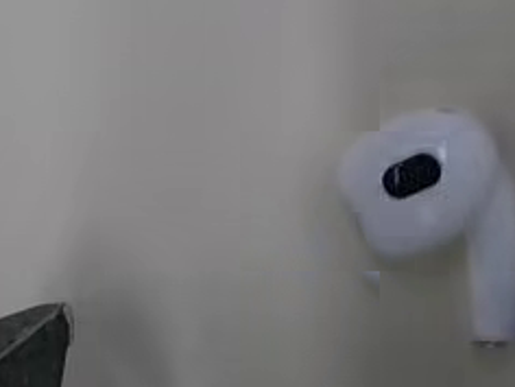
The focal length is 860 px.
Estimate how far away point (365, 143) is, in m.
0.10
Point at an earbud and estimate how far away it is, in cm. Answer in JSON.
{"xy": [426, 182], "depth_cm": 9.7}
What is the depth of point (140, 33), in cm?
9.9
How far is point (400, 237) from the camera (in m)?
0.10
